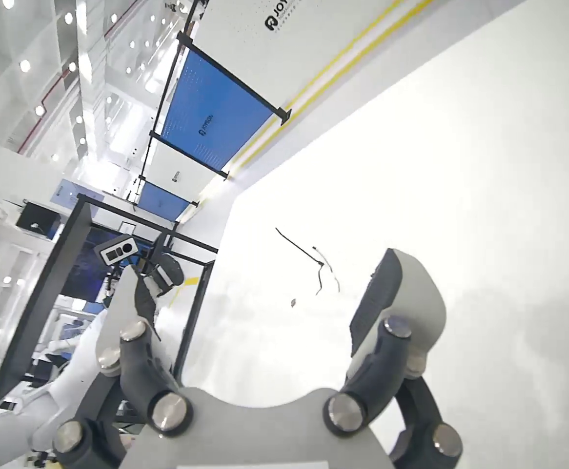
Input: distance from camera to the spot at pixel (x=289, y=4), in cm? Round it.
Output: Around 135 centimeters.
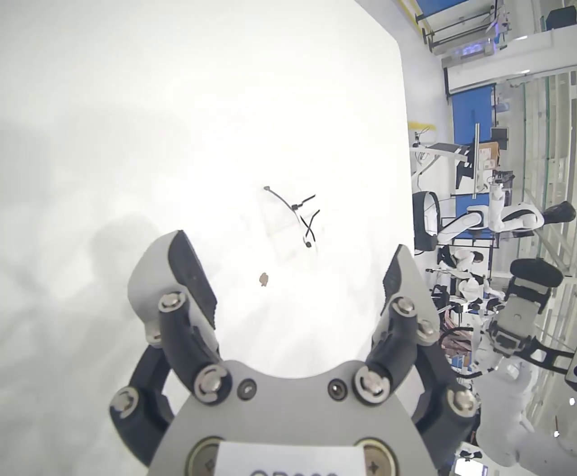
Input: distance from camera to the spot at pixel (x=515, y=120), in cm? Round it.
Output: Around 392 centimeters.
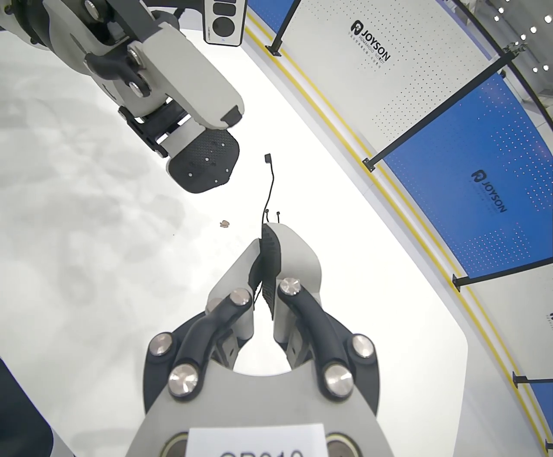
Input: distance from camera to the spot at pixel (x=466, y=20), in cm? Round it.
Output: Around 107 centimeters.
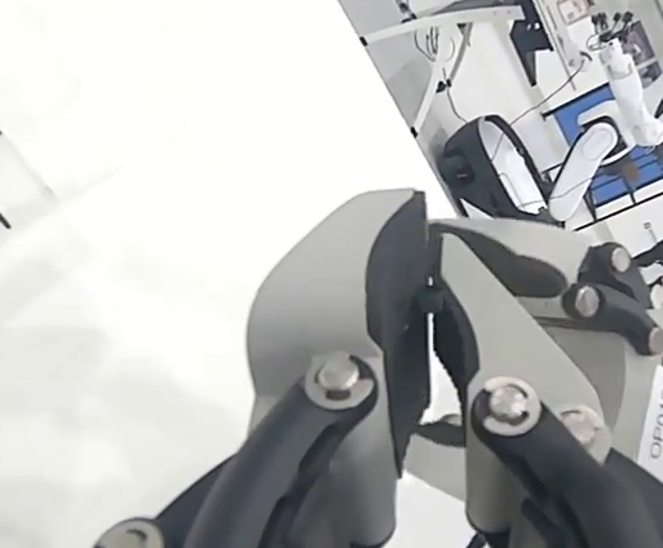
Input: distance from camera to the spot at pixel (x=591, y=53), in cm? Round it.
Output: Around 216 centimeters.
